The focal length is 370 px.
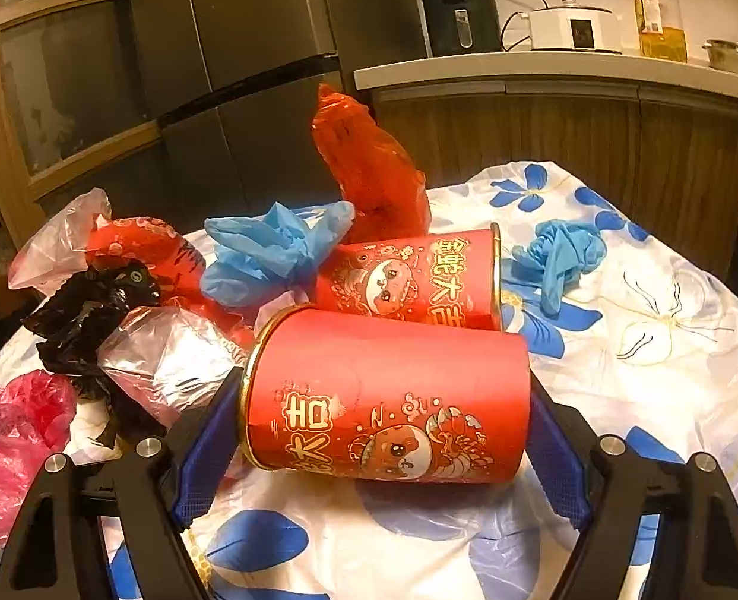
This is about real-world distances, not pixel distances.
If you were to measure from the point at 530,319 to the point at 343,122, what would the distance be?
14.4 centimetres

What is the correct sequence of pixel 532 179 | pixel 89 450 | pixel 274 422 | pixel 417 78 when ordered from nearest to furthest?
1. pixel 274 422
2. pixel 89 450
3. pixel 532 179
4. pixel 417 78

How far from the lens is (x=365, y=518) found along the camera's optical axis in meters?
0.119

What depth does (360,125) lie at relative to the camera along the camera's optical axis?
0.567 feet

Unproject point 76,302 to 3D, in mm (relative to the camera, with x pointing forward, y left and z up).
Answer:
(117, 122, -3)

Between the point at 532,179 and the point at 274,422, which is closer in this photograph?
the point at 274,422

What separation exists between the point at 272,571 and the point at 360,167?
0.193 m

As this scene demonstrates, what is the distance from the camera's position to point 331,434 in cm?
9.8

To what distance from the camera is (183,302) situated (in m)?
0.152

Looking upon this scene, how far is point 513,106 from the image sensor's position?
2.117ft

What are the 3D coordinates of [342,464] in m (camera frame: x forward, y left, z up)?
(0.101, 0.008, -0.049)

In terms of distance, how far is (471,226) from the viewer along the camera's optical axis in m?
0.324

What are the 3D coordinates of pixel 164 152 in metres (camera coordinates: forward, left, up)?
(1.087, 0.736, 0.514)

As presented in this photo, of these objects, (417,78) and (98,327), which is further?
(417,78)

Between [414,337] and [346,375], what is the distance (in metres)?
0.024

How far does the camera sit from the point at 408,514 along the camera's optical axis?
0.386 feet

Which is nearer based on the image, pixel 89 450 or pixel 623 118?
pixel 89 450

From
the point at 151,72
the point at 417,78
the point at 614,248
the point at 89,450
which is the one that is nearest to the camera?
the point at 89,450

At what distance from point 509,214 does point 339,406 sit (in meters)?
0.305

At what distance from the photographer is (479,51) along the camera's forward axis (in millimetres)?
810

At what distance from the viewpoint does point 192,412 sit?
8.7cm

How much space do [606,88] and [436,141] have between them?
407 mm

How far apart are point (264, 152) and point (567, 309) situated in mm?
841
